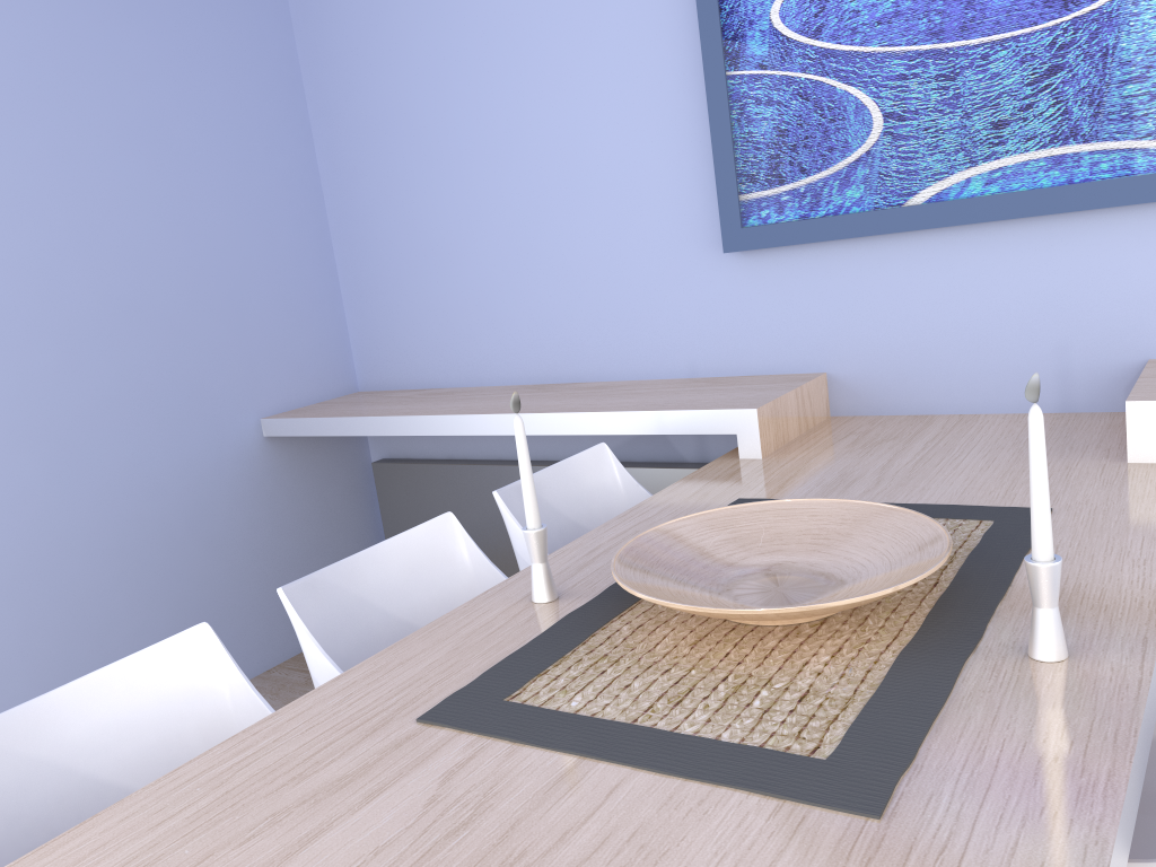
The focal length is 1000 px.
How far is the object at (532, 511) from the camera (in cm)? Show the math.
Edge pixels: (514, 392), (545, 602)
True size ~ 34.1 cm
Size in the image = sqrt((545 - 514)**2 + (602 - 392)**2) = 212 px
Distance = focal length * true size / size in the image = 1000 * 34.1 / 212 = 160.8 cm
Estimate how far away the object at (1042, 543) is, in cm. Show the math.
Edge pixels: (1033, 374), (1049, 662)
True size ~ 34.0 cm
Size in the image = sqrt((1049 - 1033)**2 + (662 - 374)**2) = 288 px
Distance = focal length * true size / size in the image = 1000 * 34.0 / 288 = 118.1 cm
